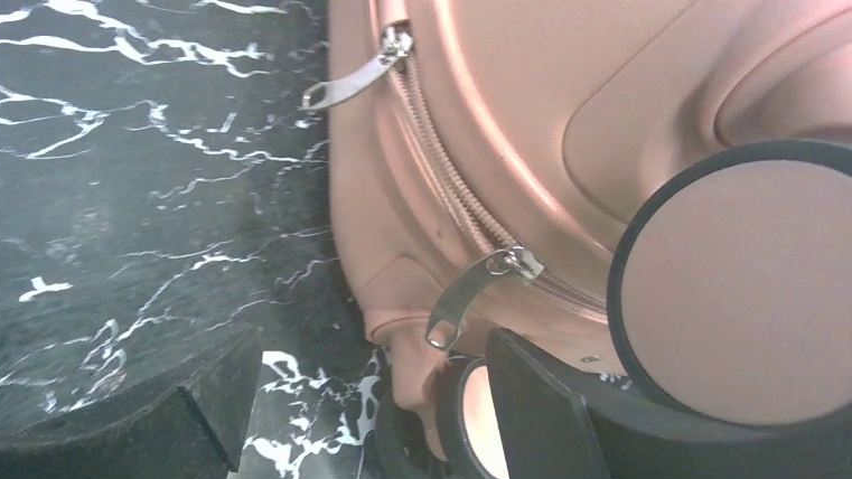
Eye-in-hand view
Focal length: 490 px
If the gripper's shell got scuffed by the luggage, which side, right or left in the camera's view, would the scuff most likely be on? right
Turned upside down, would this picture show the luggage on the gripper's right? no
